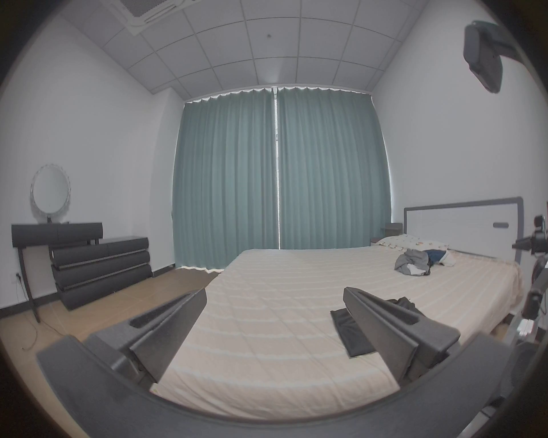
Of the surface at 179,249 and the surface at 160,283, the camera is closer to the surface at 160,283.
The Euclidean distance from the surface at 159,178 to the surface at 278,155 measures 174 cm.
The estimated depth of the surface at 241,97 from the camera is 200 cm.
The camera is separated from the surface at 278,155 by 195 cm.
